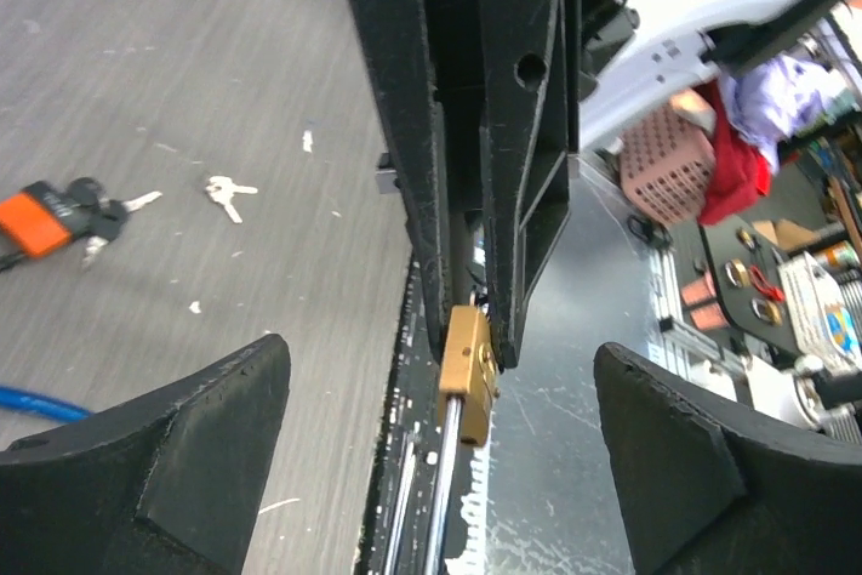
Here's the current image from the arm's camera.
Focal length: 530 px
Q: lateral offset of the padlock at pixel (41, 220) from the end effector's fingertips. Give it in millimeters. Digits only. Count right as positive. -285
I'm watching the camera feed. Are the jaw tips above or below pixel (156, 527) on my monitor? above
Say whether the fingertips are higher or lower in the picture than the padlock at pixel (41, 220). lower
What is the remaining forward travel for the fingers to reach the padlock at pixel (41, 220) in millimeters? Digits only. 190
